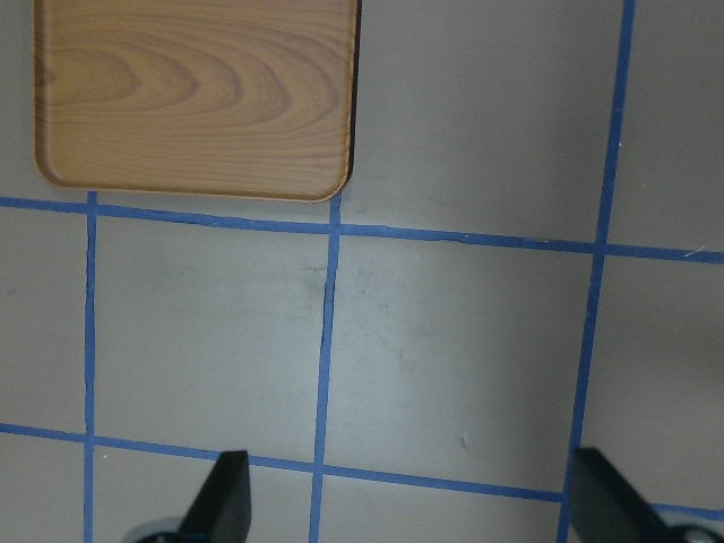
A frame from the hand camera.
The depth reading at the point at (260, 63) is 47.8 cm.
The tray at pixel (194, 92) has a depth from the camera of 48.7 cm.
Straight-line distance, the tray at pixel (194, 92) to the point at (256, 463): 36.5 cm.
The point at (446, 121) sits 46.9 cm from the camera.
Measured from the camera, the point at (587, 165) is 46.1 cm away.
